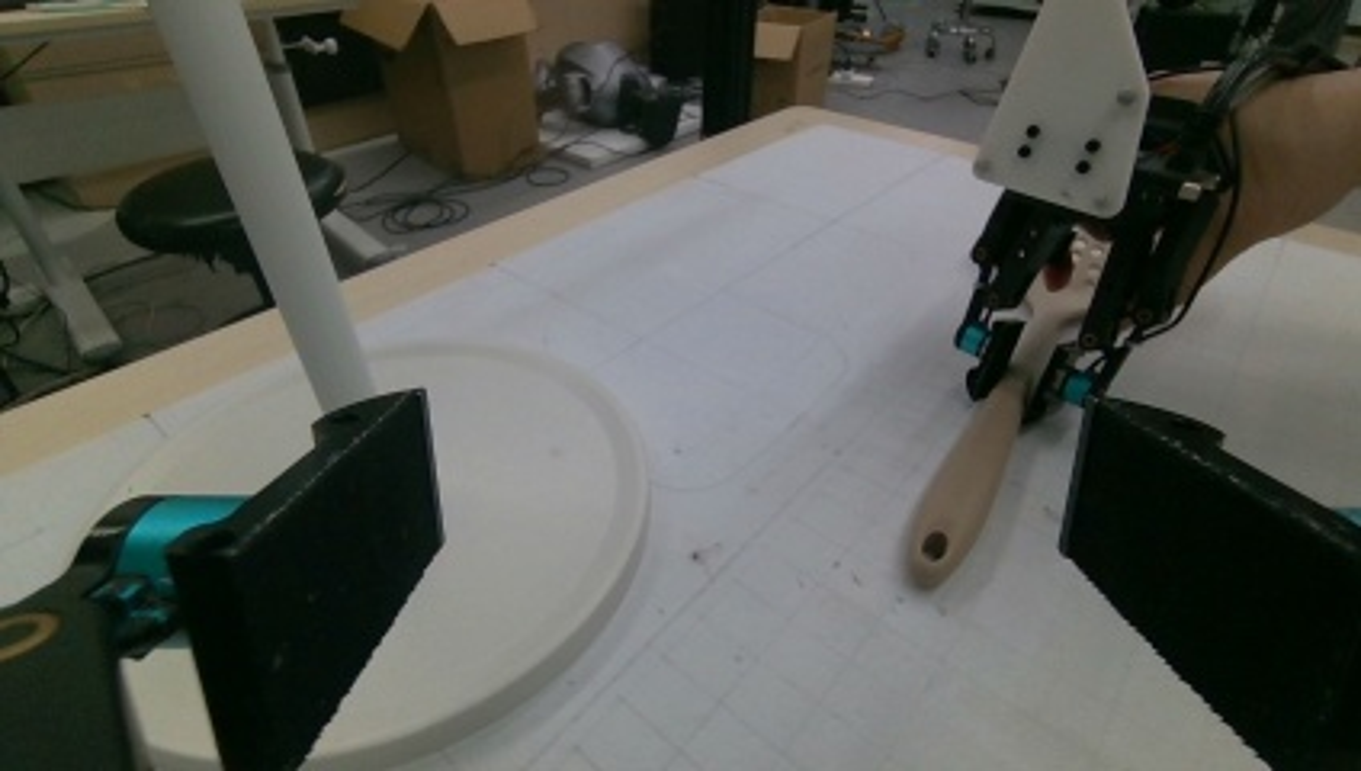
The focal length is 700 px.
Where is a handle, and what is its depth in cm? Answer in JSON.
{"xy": [951, 505], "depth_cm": 26.4}
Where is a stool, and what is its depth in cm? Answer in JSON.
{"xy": [178, 216], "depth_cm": 97.1}
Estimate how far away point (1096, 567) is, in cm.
8.3
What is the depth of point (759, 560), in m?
0.263
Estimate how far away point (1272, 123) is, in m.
0.255
